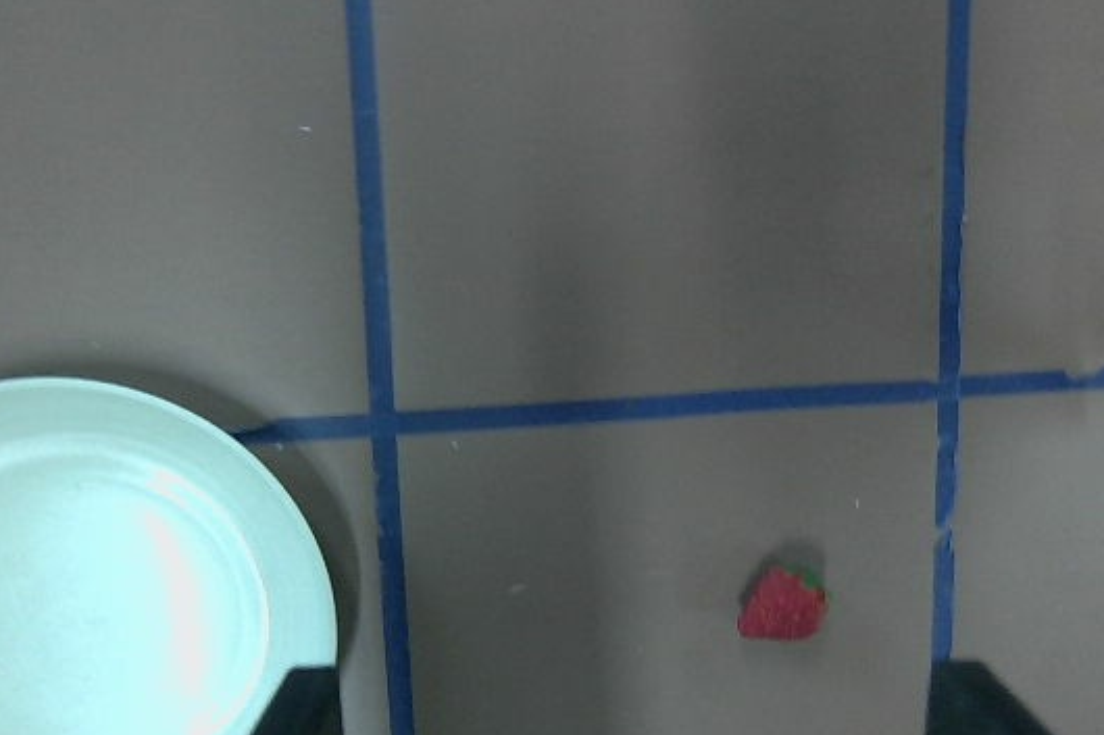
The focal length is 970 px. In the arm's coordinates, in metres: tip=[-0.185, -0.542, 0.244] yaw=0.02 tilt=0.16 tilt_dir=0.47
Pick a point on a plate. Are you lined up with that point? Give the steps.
Plate: at (103, 584)
Going straight down, the gripper lands at: (517, 471)
Gap right in the picture ≈ -0.163 m
Gap up in the picture ≈ -0.038 m
Picture right, in the arm's axes = (cos(yaw), sin(yaw)) = (cos(0.02), sin(0.02)) = (1.000, 0.020)
Picture up, in the arm's axes = (-sin(yaw), cos(yaw)) = (-0.020, 1.000)
Move = gap right × picture right + gap up × picture up = -0.163 × (1.000, 0.020) + (-0.038) × (-0.020, 1.000) = (-0.162, -0.041) m
Target = tip + move = (-0.185, -0.542) + (-0.162, -0.041) = (-0.347, -0.583) m
Distance to move = √((-0.162)² + (-0.041)²) = 0.167 m
Lined up (within 0.02 m)? 0.167 ≥ 0.02, so no
